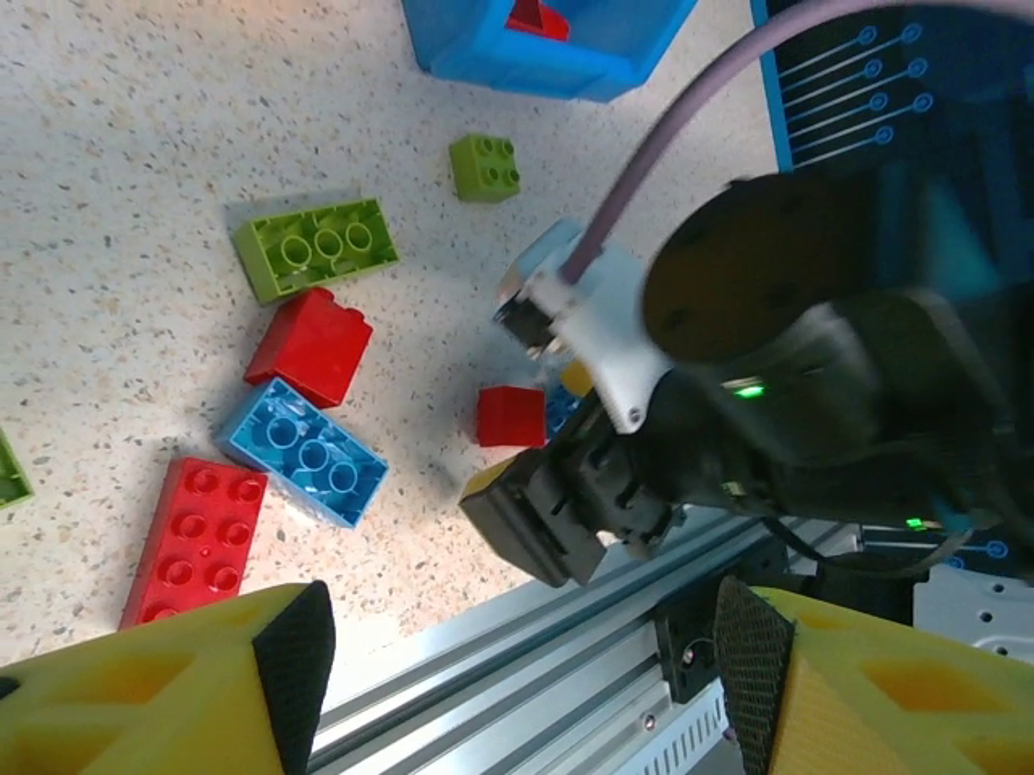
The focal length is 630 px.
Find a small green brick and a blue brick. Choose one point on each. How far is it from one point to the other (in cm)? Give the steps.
Small green brick: at (487, 173), depth ≈ 34.1 cm
Blue brick: at (278, 435), depth ≈ 25.1 cm
Gap in the image plane ≈ 15.7 cm
Depth gap = 34.1 - 25.1 = 9.0 cm
Straight-line distance = √(gap in the image plane² + depth gap²) = √(15.7² + 9.0²) = 18.1 cm
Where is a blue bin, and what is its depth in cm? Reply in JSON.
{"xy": [619, 41], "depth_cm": 39.4}
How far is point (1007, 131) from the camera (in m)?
0.60
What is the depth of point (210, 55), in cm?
26.7
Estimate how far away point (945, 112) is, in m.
0.63
